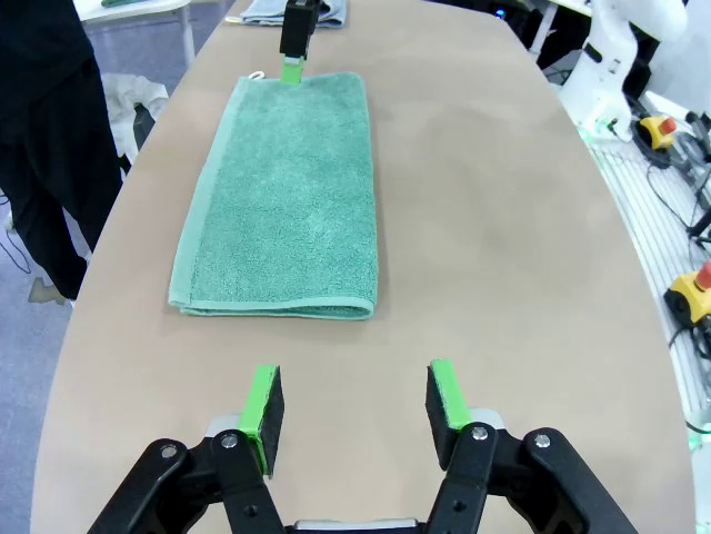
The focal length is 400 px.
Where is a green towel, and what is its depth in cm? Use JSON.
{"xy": [280, 241], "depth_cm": 35.8}
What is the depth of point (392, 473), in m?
0.26
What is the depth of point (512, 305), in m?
0.35
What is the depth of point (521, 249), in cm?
38.7
